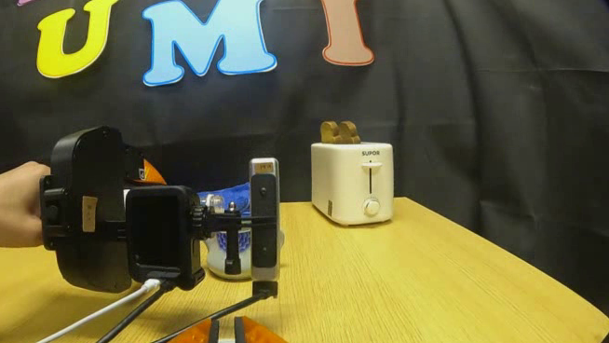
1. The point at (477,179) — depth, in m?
Approximately 0.727m.
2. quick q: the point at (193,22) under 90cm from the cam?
yes
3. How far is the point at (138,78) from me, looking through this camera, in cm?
Somewhere near 65.1cm.
